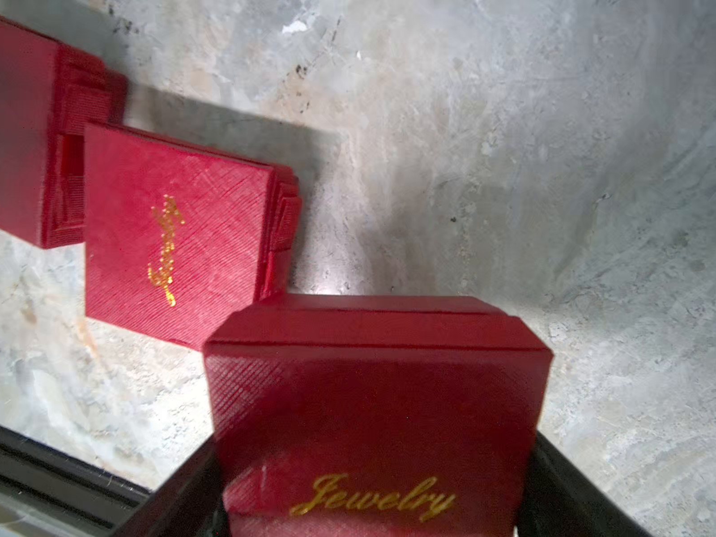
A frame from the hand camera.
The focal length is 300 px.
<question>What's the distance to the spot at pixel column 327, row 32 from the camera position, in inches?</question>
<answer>About 5.3in.</answer>
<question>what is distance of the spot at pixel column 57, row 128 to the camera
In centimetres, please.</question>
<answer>13.3cm from the camera.</answer>
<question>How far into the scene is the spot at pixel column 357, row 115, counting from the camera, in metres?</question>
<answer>It's 0.139m away.</answer>
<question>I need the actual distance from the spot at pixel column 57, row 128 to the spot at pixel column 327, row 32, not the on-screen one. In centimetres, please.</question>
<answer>Roughly 12.1cm in a straight line.</answer>
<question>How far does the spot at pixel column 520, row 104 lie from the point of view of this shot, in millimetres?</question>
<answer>Roughly 126mm.</answer>
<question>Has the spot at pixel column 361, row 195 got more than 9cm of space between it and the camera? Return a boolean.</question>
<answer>true</answer>
